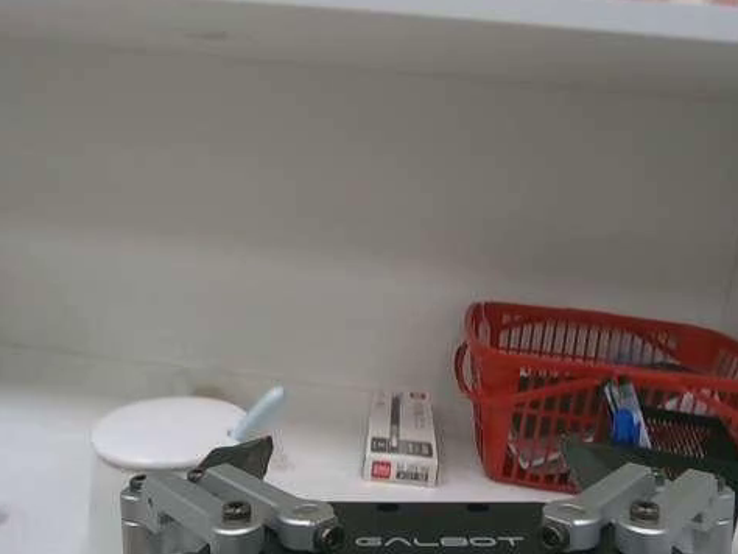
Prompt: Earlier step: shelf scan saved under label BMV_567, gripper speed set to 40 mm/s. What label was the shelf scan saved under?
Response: BMV_567

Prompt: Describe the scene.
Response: A robot gripper reaches toward a white shelf compartment. On the left is a white round-topped container with a pale blue stick-like object by its rim, and a small printed box stands near the middle. On the right is a plastic basket with handles, holding assorted items.

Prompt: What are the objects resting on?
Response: They are resting on a white shelf.

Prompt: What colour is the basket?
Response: Red

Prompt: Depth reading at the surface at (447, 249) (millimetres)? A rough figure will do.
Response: About 608 mm.

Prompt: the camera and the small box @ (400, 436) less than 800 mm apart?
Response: Yes.

